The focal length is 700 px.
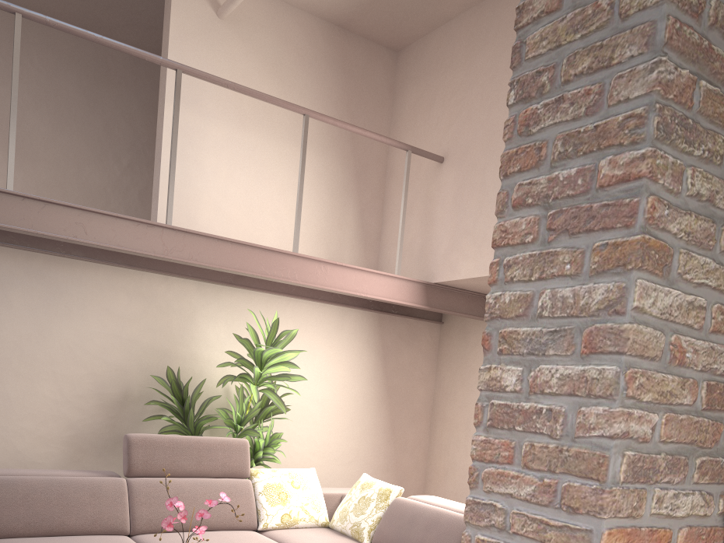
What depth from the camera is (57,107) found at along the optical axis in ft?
22.5

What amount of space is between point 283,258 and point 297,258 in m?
0.11

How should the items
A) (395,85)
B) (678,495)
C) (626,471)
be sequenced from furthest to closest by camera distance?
(395,85) > (678,495) > (626,471)

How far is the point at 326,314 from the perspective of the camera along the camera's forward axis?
5982 mm

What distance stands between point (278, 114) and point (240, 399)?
7.94ft

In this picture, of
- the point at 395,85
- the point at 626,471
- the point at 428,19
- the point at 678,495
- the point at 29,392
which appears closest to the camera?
the point at 626,471

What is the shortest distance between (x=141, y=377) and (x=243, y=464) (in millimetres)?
1145

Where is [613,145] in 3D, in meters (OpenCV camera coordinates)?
(0.47, -0.23, 1.40)

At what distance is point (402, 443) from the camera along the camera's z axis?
20.6ft

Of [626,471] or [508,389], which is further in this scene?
[508,389]

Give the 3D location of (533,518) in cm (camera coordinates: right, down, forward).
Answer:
(35, 49, 136)

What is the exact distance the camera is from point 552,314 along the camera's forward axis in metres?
1.44

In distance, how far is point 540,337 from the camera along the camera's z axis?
1450 millimetres

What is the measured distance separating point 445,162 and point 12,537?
4018 millimetres

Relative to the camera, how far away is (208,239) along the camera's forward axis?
477 centimetres

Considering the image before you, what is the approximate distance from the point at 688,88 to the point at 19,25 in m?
3.95

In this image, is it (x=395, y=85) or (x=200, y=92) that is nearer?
(x=200, y=92)

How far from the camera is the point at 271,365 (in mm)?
4950

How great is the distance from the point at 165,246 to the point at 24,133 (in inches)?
111

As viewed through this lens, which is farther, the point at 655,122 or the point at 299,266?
the point at 299,266

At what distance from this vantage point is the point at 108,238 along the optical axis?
4.44 meters

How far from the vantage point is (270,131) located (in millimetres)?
5998

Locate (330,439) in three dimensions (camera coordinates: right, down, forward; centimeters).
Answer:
(-27, 140, 588)
